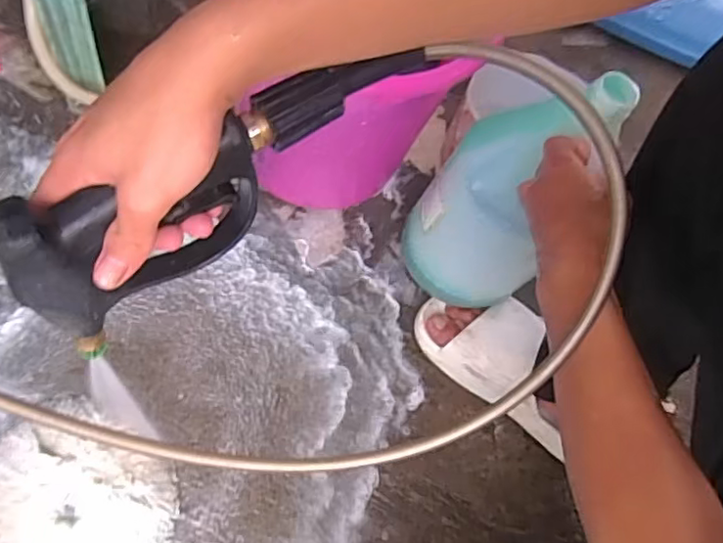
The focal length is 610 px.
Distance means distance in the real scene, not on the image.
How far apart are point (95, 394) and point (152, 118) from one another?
50.4 cm

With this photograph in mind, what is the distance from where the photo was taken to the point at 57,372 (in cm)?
67.2

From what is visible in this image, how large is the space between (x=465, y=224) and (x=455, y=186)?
38mm

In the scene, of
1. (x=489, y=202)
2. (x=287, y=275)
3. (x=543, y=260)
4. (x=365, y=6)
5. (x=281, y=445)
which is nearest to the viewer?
(x=365, y=6)

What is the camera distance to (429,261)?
0.666 meters

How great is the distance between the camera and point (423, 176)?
84.0 cm

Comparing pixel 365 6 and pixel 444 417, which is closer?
pixel 365 6

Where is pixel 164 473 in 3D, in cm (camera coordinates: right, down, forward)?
(-22.0, 22.5, 64.0)

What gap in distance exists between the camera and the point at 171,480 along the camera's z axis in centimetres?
64.2

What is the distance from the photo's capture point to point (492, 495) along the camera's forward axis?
0.720 meters

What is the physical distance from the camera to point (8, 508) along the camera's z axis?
23.43 inches

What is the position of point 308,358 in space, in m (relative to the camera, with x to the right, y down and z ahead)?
(-0.067, 0.107, 0.730)

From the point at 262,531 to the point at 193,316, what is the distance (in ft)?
0.867

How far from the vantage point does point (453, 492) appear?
70.9 centimetres

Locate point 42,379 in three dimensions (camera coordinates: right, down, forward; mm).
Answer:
(-378, 128, 667)

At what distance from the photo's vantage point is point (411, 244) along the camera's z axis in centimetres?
70.1

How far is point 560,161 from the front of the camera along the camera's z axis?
501 mm

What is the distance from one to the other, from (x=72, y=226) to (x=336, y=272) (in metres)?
0.507

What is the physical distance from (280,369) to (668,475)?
0.466 metres

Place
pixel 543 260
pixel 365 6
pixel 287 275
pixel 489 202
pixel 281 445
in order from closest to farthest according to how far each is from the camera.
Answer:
1. pixel 365 6
2. pixel 543 260
3. pixel 489 202
4. pixel 281 445
5. pixel 287 275

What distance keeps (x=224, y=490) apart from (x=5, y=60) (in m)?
0.669

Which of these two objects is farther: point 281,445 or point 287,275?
point 287,275

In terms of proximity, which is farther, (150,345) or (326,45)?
(150,345)
